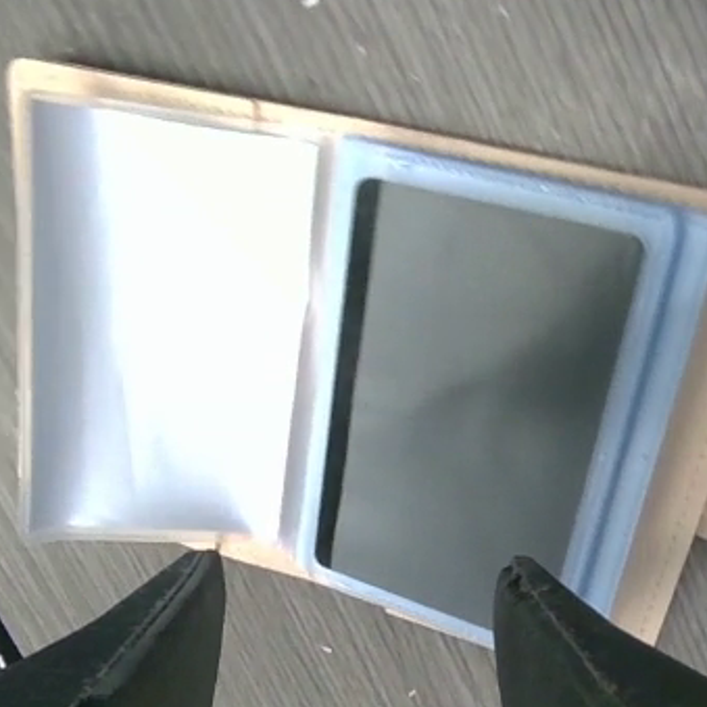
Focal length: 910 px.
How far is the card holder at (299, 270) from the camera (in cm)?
18.3
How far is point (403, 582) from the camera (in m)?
0.193
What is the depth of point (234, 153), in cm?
17.6
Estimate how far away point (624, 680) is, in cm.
8.9
